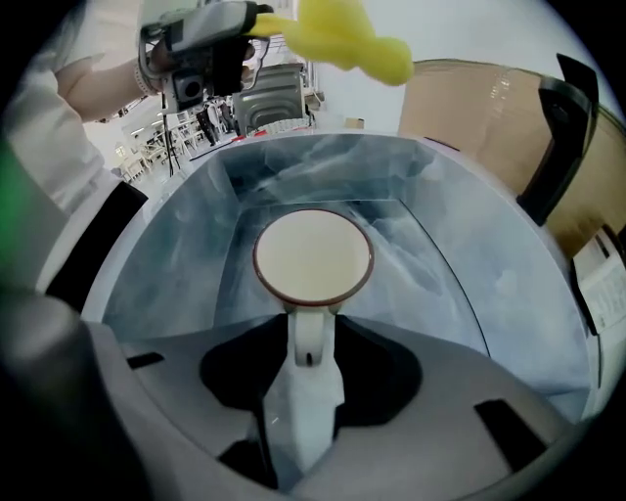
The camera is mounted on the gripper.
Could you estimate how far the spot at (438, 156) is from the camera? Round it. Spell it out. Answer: Seventeen centimetres.
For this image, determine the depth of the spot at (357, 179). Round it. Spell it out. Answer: Twenty-six centimetres.
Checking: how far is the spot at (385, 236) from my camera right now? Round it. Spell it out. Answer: Twenty-four centimetres.
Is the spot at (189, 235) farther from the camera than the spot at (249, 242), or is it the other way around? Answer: The spot at (249, 242).
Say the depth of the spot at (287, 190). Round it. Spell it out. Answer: Twenty-six centimetres.
